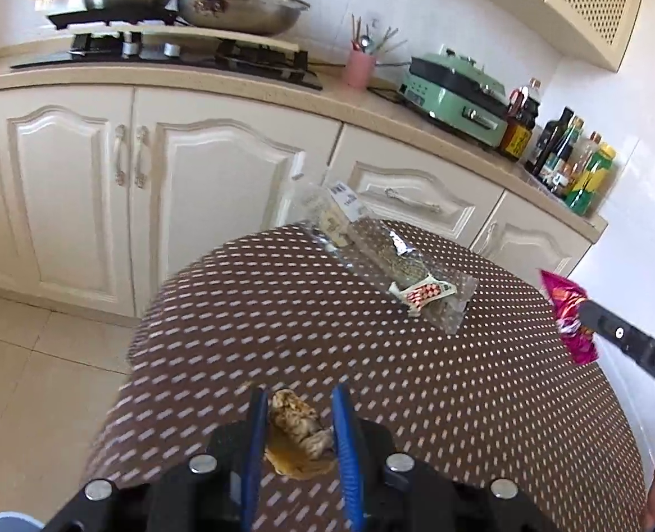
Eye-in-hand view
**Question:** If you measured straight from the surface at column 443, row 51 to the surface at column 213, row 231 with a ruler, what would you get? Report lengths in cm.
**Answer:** 96.4 centimeters

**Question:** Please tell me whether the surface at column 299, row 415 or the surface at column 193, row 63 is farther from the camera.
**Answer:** The more distant is the surface at column 193, row 63.

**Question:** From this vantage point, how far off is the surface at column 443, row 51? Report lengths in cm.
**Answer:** I'd say 97.5 centimeters.

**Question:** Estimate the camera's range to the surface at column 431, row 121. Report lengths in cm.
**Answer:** The depth is 78.4 centimeters.

